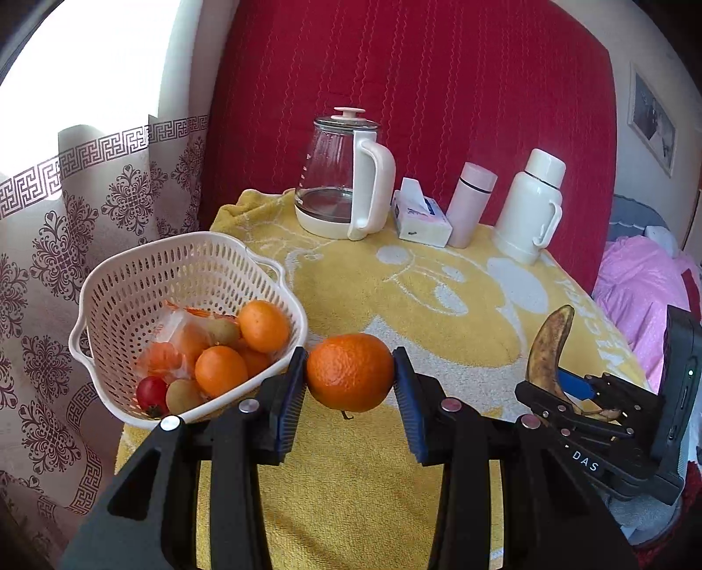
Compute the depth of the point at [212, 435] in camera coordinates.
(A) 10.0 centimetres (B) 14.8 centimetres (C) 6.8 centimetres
C
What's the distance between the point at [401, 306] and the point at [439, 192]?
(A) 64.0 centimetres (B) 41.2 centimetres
A
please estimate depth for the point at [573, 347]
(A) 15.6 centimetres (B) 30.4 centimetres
B
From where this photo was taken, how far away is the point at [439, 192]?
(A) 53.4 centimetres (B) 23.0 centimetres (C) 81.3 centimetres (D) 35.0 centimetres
C
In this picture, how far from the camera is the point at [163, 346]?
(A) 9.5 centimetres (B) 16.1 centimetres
B
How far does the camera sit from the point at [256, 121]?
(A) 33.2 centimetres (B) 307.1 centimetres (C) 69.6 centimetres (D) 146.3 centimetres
C
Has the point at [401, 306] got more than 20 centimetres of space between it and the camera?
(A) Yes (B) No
A
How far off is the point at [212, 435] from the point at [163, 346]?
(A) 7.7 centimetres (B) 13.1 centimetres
B
